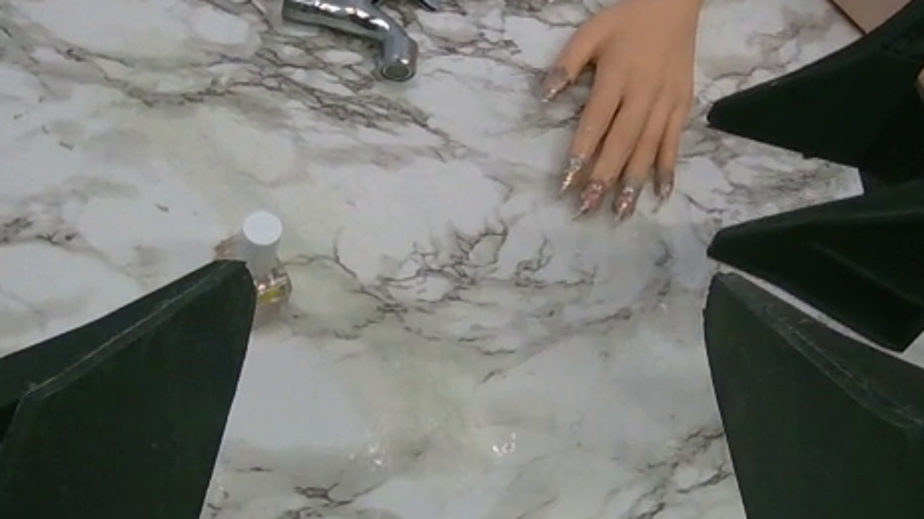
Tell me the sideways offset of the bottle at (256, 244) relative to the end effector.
9.1 cm left
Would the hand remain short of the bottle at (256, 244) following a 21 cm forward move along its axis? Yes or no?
no
